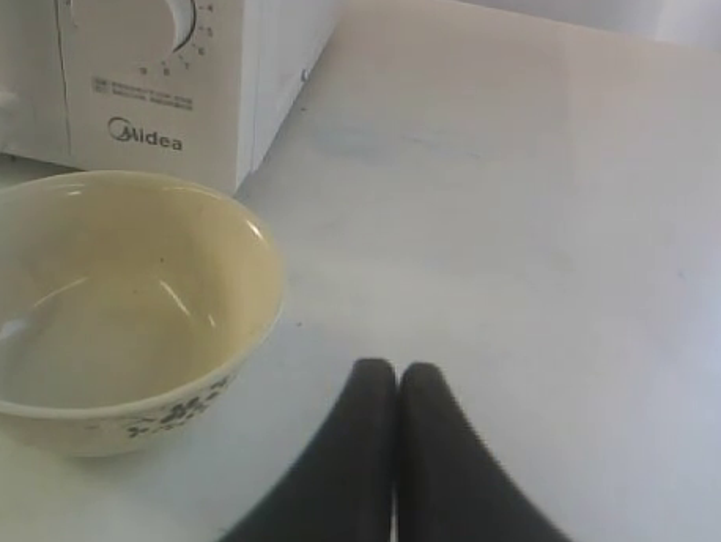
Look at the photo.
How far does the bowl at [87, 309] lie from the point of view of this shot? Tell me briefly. About 33.2 centimetres from the camera.
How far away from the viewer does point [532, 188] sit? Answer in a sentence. Point [532, 188] sits about 45.2 centimetres away.
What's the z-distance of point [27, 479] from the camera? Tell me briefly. Looks like 27.3 centimetres.
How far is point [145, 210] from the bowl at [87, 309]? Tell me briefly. Close to 4.7 centimetres.
